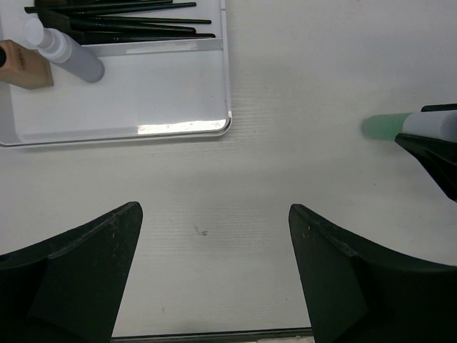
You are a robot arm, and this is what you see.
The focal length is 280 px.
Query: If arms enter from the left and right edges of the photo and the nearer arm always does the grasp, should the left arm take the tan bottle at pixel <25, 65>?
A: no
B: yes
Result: B
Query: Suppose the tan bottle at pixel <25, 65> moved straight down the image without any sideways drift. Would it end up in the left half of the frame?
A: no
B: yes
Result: B
